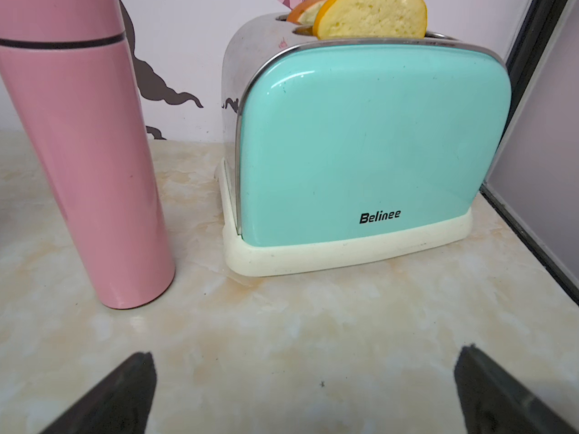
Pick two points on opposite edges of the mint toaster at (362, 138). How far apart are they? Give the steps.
Actual span ≈ 18.1 cm
Edges: (355, 263), (369, 38)
Span in pixels = √((369 - 355)² + (263 - 38)²) = 225 px
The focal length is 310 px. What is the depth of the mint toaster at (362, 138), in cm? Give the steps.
Depth = focal length · actual span / span in pixels = 310 · 18.1 / 225 = 24.9 cm
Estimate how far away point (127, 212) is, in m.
0.21
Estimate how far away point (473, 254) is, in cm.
37.5
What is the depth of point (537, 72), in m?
0.46
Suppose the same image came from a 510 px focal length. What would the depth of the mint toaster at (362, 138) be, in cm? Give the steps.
Depth = focal length · actual span / span in pixels = 510 · 18.1 / 225 = 41.0 cm
